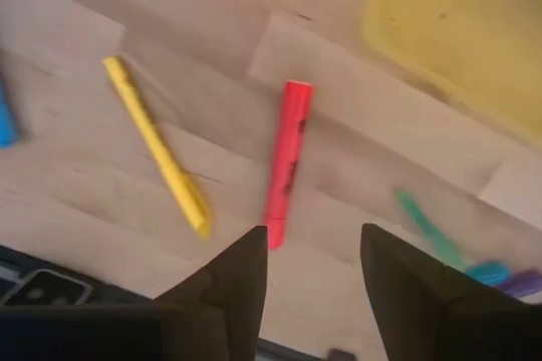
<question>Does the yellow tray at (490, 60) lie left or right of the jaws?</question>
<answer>right</answer>
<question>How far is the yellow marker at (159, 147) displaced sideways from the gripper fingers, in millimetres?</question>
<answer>97 millimetres left</answer>
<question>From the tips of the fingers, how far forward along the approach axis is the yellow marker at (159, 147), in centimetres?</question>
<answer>11.8 centimetres</answer>
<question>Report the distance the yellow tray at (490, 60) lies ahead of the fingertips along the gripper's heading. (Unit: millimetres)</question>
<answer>127 millimetres</answer>
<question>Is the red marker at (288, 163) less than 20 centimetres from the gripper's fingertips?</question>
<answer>yep</answer>
